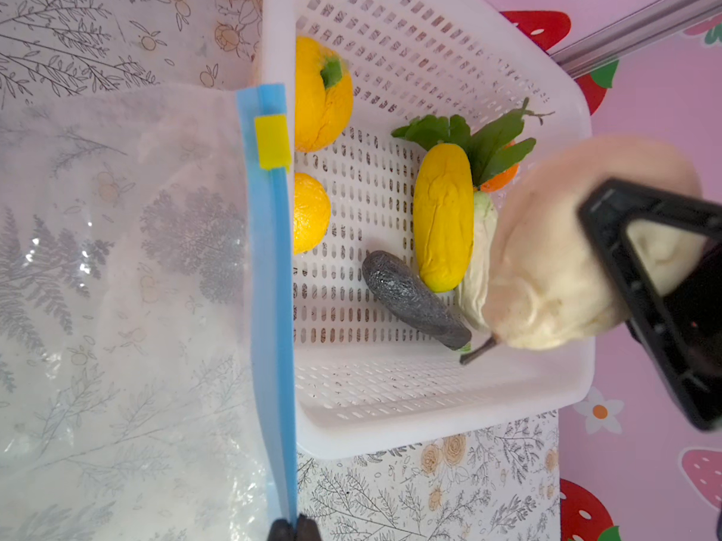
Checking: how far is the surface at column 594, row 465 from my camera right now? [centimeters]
Approximately 62.0 centimeters.
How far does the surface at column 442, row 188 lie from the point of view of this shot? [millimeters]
Approximately 367 millimeters.
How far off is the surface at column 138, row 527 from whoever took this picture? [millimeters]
Looks like 209 millimeters.
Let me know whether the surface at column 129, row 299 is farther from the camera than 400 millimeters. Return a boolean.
False
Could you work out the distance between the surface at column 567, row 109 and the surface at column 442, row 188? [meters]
roughly 0.138 meters
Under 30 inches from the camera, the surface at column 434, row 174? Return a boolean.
True
